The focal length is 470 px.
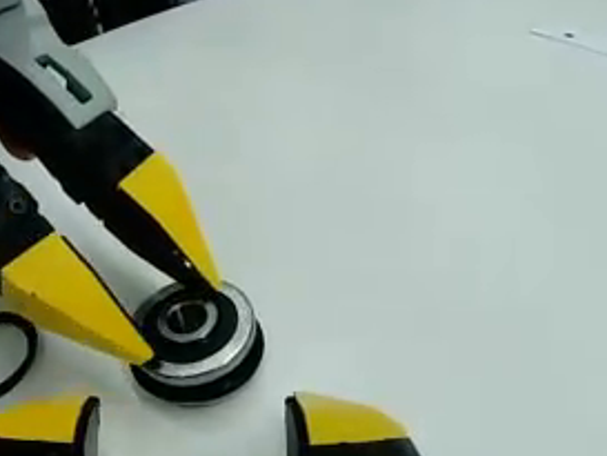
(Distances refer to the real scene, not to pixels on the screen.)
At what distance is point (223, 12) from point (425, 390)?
52.0cm

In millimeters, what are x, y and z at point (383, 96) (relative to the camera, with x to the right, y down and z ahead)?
(55, -83, 296)

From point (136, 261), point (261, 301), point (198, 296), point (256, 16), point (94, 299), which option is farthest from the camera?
point (256, 16)

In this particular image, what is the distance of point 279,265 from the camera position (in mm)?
186

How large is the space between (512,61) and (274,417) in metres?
0.319

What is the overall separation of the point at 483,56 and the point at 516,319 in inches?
10.10

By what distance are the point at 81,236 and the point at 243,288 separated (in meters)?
0.090

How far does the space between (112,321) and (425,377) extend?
0.096 metres

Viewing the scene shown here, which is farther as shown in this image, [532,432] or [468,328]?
[468,328]

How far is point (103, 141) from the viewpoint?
0.138 metres

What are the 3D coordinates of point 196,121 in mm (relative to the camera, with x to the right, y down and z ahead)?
(-68, -69, 294)

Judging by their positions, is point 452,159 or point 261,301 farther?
point 452,159

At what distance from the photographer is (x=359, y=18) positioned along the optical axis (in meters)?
0.445

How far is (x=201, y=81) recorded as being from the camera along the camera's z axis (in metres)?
0.349

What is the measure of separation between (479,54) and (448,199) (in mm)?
199

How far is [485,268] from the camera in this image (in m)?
0.174

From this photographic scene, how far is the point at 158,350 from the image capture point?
0.440 feet

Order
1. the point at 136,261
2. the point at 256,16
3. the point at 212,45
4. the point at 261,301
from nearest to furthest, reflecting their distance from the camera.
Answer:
the point at 261,301, the point at 136,261, the point at 212,45, the point at 256,16

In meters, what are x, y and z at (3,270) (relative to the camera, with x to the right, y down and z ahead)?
(-0.079, 0.013, 0.108)

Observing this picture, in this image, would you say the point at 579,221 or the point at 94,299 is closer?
the point at 94,299

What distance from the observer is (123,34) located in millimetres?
520

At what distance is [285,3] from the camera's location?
1.742ft

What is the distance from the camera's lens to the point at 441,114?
0.271 m
